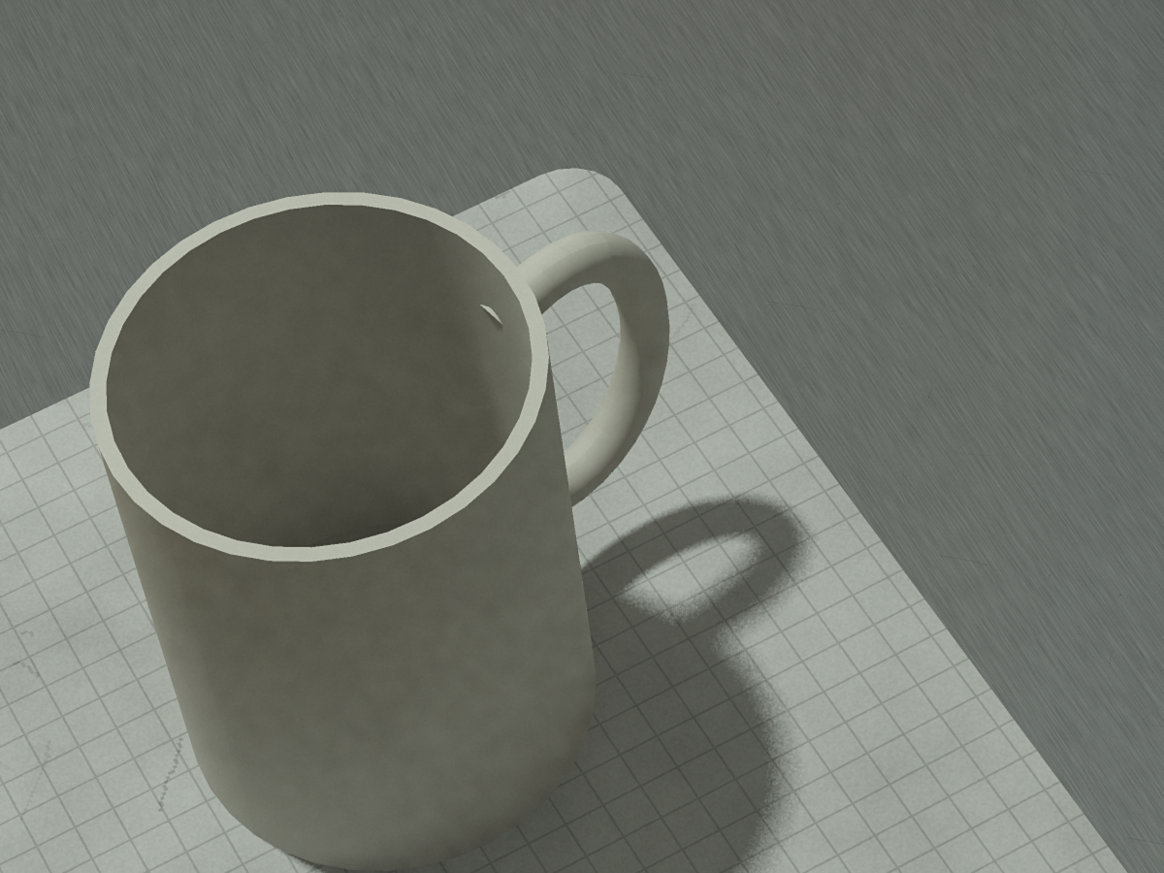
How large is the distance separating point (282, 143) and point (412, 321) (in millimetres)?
1379

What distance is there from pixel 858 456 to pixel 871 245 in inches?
5.39

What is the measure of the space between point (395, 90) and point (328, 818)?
1.41 m

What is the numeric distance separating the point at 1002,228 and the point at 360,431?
1.29m

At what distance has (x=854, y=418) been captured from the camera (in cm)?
196.2

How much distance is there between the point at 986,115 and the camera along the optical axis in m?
2.07

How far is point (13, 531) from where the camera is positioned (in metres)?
0.81

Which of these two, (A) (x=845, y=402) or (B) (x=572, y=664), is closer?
(B) (x=572, y=664)

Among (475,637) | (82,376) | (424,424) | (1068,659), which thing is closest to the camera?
(475,637)

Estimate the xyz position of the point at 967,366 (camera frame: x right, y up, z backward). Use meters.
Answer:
(0.198, 0.036, -1.976)

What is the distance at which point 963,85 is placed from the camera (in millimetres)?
2088

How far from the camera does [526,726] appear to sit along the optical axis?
734 mm

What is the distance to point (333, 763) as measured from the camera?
0.72 m

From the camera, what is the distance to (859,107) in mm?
2085

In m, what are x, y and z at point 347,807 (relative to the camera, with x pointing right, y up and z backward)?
(-0.045, -0.071, -0.733)

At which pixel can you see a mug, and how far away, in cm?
[350, 436], 77.1 cm

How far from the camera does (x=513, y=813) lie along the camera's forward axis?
2.467 ft

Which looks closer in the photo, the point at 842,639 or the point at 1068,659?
the point at 842,639
